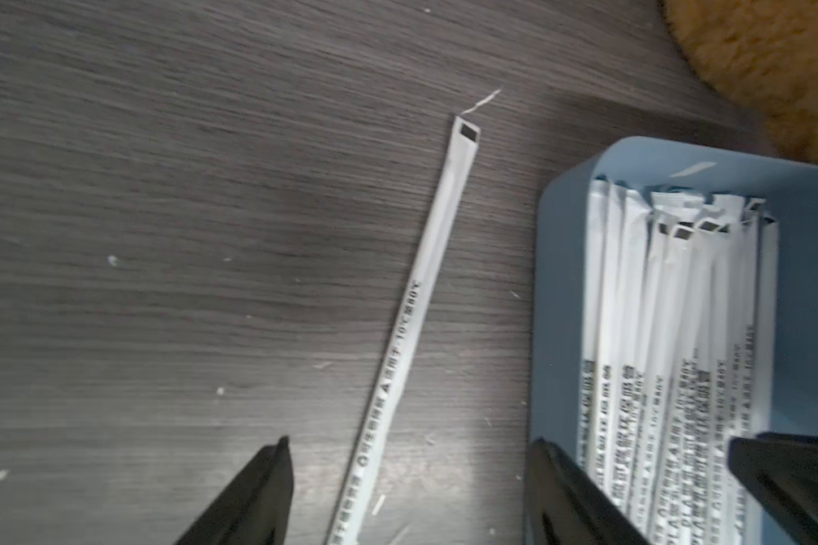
**Test item: indicate whether the storage box at (817, 308) is located left or right of the gripper.**
To bring the tool in line with the storage box at (817, 308), nudge it right.

**If I'm looking through this camera, how far away is the storage box at (817, 308)? Use centimetres.**
The estimated depth of the storage box at (817, 308) from the camera is 21.0 cm.

**Is the single straw at (401, 350) within 4 cm of the gripper's line of approach? True or false?**
true

